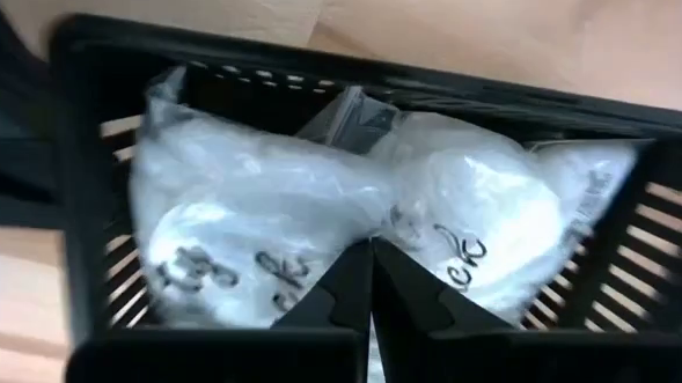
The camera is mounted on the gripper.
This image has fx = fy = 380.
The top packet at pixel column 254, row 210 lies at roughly 90 millimetres from the camera.
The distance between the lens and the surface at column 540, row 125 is 103 millimetres.
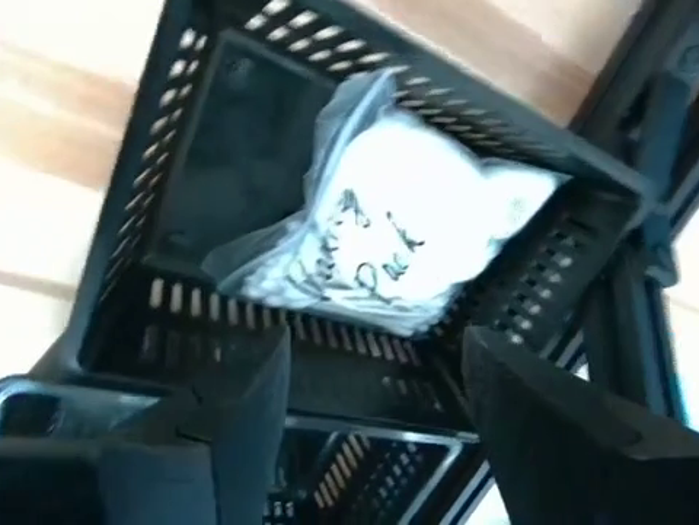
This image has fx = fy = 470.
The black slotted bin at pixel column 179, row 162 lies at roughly 152 millimetres from the camera.
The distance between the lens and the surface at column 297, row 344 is 165 millimetres.
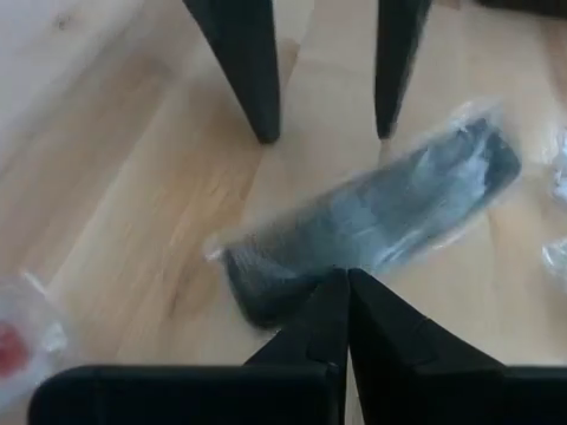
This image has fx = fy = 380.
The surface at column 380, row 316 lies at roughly 73 millimetres from the camera.
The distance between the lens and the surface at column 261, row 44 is 134 millimetres.
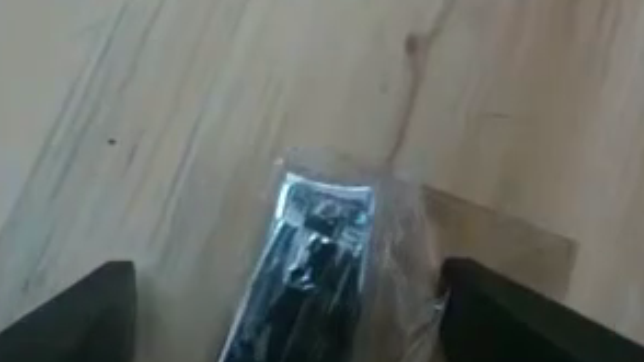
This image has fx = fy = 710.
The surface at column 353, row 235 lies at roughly 111 millimetres from the camera.
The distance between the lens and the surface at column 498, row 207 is 115 millimetres.
